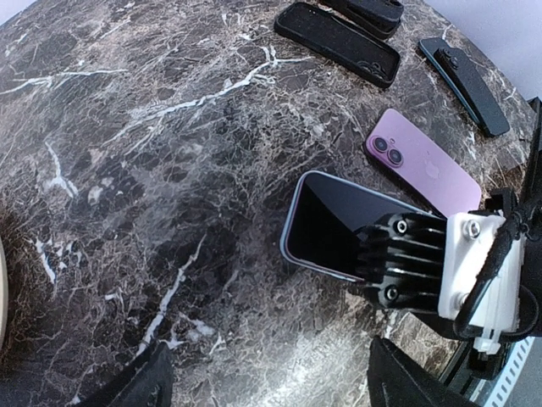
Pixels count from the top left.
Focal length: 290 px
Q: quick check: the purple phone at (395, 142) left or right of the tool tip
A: Right
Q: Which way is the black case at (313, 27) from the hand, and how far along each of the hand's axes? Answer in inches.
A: Right 2.2 inches, then up 6.2 inches, then forward 11.6 inches
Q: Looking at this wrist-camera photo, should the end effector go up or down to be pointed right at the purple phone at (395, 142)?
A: Up
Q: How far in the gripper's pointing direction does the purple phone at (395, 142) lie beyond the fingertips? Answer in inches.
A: Approx. 7.8 inches
